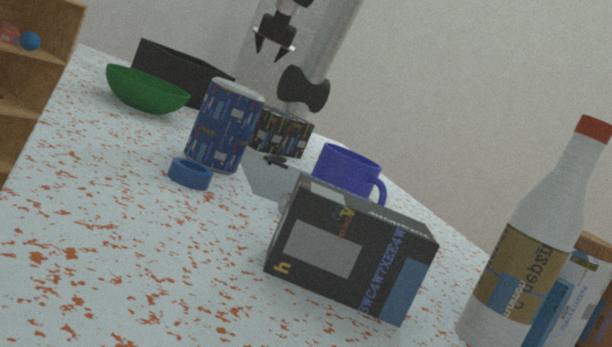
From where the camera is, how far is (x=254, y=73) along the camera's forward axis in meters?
3.32

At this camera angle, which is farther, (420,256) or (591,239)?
(591,239)

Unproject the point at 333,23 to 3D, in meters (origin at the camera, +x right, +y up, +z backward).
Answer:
(0.059, 0.319, -1.290)

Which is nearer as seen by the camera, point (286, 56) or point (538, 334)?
point (538, 334)

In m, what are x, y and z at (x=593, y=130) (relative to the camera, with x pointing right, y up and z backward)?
(0.250, 0.037, -0.527)

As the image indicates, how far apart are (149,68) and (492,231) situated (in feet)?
10.23

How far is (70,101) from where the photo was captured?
81.6cm

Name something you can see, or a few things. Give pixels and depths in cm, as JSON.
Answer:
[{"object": "bottle", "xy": [534, 245], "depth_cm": 53.2}]

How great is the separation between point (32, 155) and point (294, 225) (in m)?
0.25

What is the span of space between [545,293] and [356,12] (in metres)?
0.88

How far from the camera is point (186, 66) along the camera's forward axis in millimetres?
1137

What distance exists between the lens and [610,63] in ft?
11.66

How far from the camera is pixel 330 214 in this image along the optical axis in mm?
507

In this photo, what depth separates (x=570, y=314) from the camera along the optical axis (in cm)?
60.9

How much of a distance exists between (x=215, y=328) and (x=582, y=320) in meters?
0.41

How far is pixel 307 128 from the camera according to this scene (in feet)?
3.66

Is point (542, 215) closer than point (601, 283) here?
Yes

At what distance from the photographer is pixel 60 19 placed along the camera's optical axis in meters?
1.91
